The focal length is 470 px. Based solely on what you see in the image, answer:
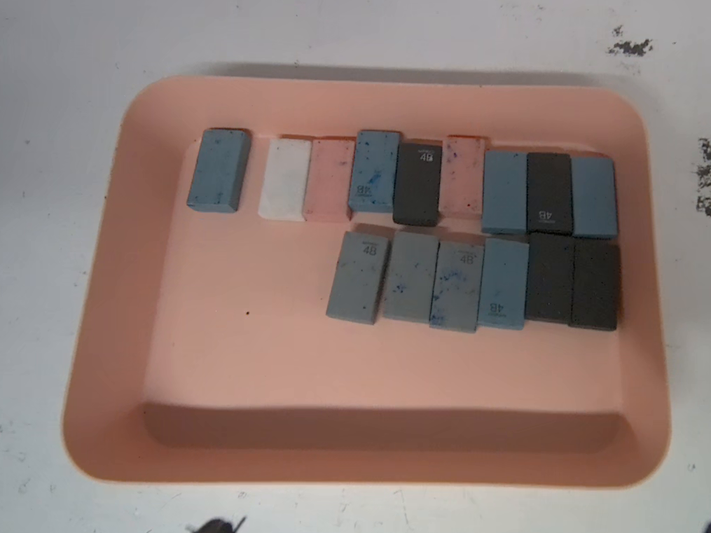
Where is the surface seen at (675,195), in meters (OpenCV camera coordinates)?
(0.189, -0.040, 0.244)

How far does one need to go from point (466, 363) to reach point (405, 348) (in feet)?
0.110

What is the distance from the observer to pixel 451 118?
264 millimetres

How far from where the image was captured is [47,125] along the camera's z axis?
13.27 inches

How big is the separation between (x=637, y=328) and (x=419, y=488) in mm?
135

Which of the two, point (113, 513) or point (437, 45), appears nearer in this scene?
point (113, 513)

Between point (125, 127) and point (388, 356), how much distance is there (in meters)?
0.175

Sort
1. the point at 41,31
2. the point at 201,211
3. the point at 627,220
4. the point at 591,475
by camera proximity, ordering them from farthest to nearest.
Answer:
the point at 41,31
the point at 201,211
the point at 627,220
the point at 591,475

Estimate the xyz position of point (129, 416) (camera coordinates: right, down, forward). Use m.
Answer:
(-0.110, 0.072, 0.275)

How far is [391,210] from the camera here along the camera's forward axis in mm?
269

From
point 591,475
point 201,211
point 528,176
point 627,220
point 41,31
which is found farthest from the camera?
point 41,31

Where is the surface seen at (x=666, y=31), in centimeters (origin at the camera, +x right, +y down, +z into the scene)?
(20.1, -14.4, 27.1)

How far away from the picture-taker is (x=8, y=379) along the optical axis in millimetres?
299

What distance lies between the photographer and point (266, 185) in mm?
285

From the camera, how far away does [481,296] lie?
0.243 metres

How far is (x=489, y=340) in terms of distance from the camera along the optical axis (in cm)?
24.6

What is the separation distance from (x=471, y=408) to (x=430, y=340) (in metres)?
0.040

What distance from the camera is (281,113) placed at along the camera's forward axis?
0.939ft

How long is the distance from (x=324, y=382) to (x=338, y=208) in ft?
0.291

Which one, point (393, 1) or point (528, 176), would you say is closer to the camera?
point (528, 176)

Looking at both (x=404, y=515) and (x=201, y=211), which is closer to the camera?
(x=404, y=515)

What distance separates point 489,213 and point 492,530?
15.4 cm

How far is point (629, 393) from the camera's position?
0.219 metres
